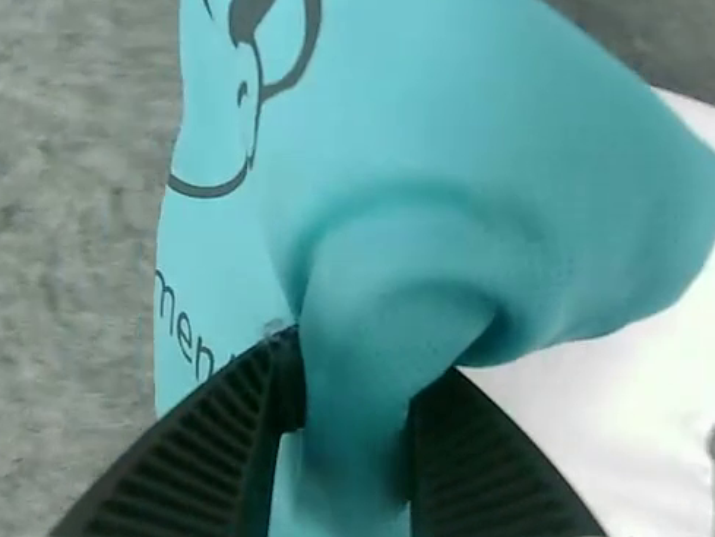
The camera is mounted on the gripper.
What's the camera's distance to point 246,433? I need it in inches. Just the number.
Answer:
4.0
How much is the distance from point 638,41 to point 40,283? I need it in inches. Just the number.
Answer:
10.6
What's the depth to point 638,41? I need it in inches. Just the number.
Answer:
10.9
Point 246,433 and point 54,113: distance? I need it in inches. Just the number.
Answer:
8.4
